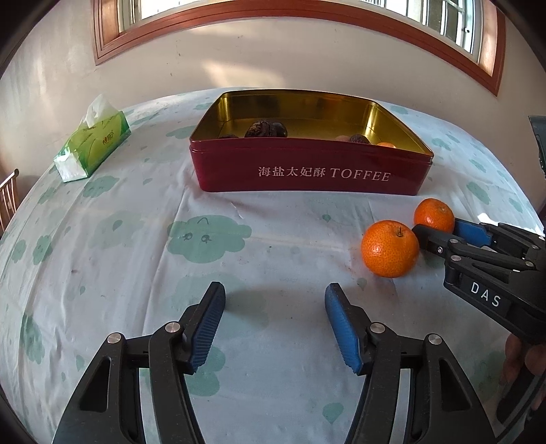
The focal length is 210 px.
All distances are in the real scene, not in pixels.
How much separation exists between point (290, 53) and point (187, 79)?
1.073ft

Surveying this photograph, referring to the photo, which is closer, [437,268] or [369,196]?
[437,268]

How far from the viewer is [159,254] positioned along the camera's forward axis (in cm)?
14.2

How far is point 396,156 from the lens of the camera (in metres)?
0.154

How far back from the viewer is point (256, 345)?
10.6 centimetres

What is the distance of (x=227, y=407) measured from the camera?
8.1cm

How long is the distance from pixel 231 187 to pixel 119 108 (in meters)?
0.786

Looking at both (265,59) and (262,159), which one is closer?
(262,159)

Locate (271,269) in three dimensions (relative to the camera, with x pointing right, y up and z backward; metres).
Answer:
(-0.002, -0.025, -0.137)

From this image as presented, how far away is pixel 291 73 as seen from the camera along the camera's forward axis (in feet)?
1.597

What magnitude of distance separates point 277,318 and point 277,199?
0.100 meters

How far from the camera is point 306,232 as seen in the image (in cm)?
15.6

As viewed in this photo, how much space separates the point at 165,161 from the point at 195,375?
0.231m

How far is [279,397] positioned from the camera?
0.284ft

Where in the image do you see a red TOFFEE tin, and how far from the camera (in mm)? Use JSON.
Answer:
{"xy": [307, 170], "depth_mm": 169}

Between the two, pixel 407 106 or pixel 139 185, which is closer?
pixel 139 185

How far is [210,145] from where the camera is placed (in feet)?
0.490

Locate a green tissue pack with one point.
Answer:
(91, 140)

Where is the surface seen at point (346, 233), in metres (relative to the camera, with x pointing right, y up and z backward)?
(0.056, -0.001, -0.156)
